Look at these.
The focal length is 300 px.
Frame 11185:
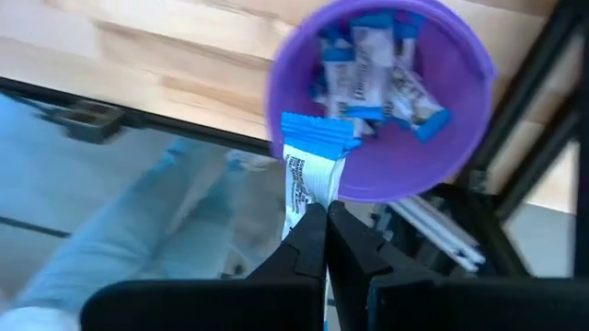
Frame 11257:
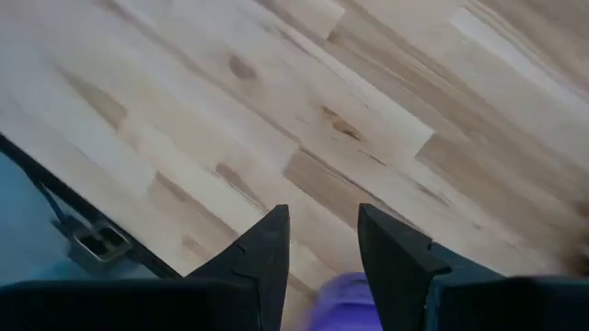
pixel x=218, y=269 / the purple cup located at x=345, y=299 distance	23 cm
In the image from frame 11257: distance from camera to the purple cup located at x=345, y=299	27 cm
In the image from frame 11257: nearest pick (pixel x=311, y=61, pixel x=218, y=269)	Pixel x=218, y=269
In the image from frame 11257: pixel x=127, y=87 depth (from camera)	35 cm
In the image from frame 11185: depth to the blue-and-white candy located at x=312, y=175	11 cm
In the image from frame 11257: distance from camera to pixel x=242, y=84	33 cm
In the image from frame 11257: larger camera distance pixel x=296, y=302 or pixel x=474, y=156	Pixel x=296, y=302
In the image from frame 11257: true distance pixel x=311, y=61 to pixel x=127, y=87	22 cm
